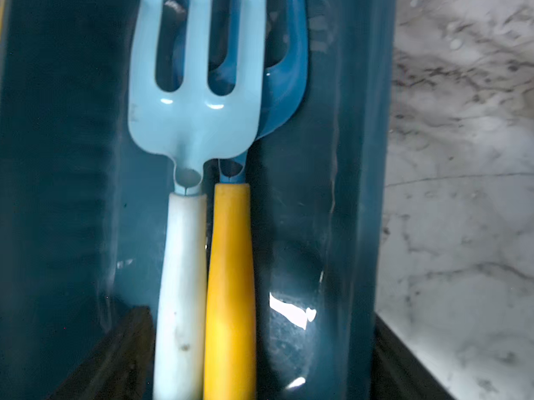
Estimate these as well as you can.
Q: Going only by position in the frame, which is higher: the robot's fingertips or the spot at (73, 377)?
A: The robot's fingertips.
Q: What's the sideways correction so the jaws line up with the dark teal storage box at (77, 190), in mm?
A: 92 left
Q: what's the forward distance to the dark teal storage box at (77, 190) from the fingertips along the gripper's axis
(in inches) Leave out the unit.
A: 2.6
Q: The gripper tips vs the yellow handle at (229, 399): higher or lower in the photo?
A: Higher.
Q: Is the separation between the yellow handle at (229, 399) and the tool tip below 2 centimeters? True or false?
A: False.
